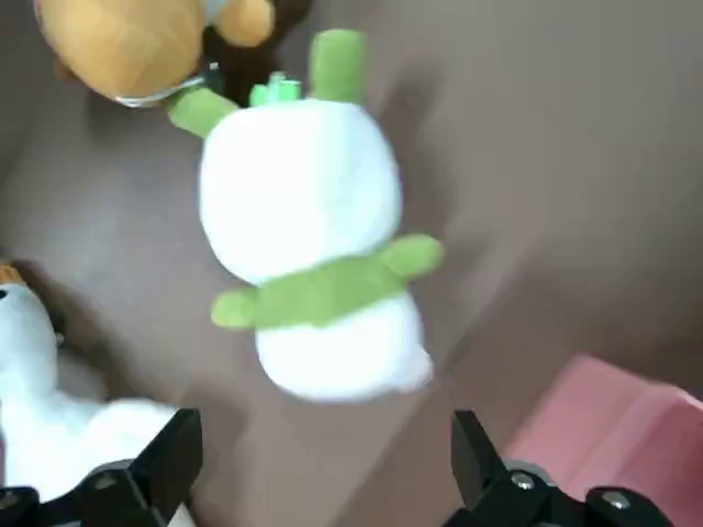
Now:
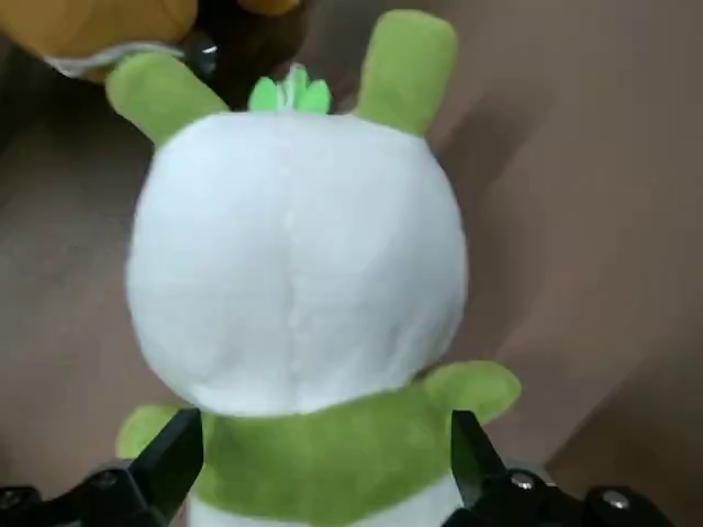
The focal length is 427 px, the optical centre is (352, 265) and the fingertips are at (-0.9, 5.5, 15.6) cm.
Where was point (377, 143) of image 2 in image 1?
[327, 115]
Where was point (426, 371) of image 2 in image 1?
[382, 248]
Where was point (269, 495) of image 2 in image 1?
[298, 314]
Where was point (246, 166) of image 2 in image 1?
[259, 137]
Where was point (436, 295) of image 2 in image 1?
[378, 198]
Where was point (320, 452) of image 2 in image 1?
[321, 286]
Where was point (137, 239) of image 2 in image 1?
[202, 192]
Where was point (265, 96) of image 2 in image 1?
[259, 96]
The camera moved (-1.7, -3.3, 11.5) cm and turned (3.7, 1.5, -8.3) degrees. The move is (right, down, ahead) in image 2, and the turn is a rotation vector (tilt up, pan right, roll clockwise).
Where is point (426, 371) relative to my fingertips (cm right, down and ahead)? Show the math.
Same point in image 1: (382, 248)
Lens distortion: small
Without the rotation = (382, 248) rotated by (-3.7, -1.5, 8.3) degrees = (371, 279)
Shift in y = 279 - 371 = -92 px
Pixels from centre = 279 - 265 = 14 px
Depth = (focal length * move down - pixels from centre * move ahead) / shift = (427 * (-3.3) - 14 * 11.5) / (-92) = (-1409.1 - 161) / (-92) = -1570.1 / (-92) = 17.1 cm
Right of the camera = (x - centre x) * depth / focal length = (426 - 352) * 17.1 / 427 = 3.0 cm
Down from the camera = (y - centre y) * depth / focal length = (371 - 265) * 17.1 / 427 = 4.2 cm
From the fingertips = (right, down, depth) - fingertips = (3.0, 4.2, 17.1) - (-0.9, 5.5, 15.6) = (3.9, -1.3, 1.5) cm
If I closed now, would that point be between the fingertips? no
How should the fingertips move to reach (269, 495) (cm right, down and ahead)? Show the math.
Same point in image 1: (298, 314)
Lens distortion: small
Without the rotation = (298, 314) rotated by (-3.7, -1.5, 8.3) degrees = (277, 333)
Shift in y = 333 - 495 = -162 px
Pixels from centre = 333 - 265 = 68 px
Depth = (focal length * move down - pixels from centre * move ahead) / shift = (427 * (-3.3) - 68 * 11.5) / (-162) = (-1409.1 - 782) / (-162) = -2191.1 / (-162) = 13.5 cm
Right of the camera = (x - centre x) * depth / focal length = (269 - 352) * 13.5 / 427 = -2.6 cm
Down from the camera = (y - centre y) * depth / focal length = (495 - 265) * 13.5 / 427 = 7.3 cm
From the fingertips = (right, down, depth) - fingertips = (-2.6, 7.3, 13.5) - (-0.9, 5.5, 15.6) = (-1.7, 1.8, -2.1) cm
If I closed now, would that point be between the fingertips? maybe
